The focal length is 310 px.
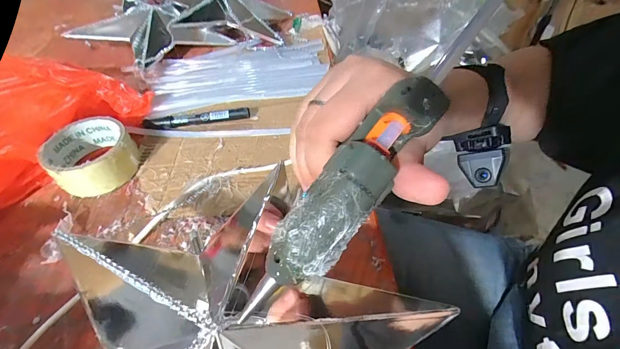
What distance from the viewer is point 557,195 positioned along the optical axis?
3.703ft

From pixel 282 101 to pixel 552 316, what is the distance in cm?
35.3

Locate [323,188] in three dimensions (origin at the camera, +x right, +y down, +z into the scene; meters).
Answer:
(0.006, 0.006, 0.135)

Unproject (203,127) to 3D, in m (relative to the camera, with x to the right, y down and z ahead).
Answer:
(-0.135, -0.060, 0.395)

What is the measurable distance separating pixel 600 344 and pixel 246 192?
0.281m

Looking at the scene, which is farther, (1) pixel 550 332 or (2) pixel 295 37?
(2) pixel 295 37

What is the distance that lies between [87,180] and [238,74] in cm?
24.5

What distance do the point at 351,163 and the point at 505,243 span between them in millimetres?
389

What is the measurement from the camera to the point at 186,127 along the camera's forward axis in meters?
0.395

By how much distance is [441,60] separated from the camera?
70.8 centimetres

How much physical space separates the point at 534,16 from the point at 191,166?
1.646 meters

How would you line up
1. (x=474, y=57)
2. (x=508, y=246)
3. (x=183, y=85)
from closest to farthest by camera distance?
(x=508, y=246) → (x=183, y=85) → (x=474, y=57)

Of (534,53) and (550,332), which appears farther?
(534,53)

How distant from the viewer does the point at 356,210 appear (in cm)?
13.1

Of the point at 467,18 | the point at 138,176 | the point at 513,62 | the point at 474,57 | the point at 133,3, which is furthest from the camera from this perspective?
the point at 474,57

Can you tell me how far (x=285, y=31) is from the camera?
1.873 feet

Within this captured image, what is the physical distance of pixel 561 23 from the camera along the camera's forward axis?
1468 mm

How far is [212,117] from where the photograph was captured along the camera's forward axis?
15.64 inches

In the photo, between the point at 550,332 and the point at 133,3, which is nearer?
the point at 550,332

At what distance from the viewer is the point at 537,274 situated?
214 mm

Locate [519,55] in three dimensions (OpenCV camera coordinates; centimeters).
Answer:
(20.6, -11.7, 30.6)

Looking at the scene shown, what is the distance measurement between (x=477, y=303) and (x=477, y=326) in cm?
2.5

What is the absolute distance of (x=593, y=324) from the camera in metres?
0.167
